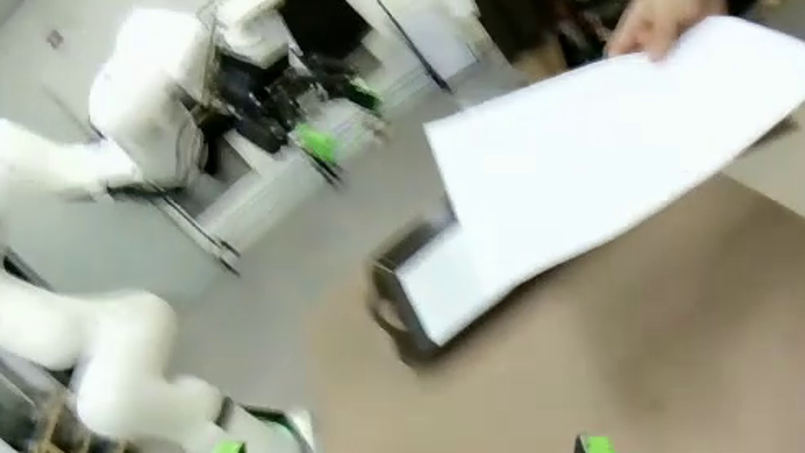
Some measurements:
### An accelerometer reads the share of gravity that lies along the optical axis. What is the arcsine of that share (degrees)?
about 25 degrees

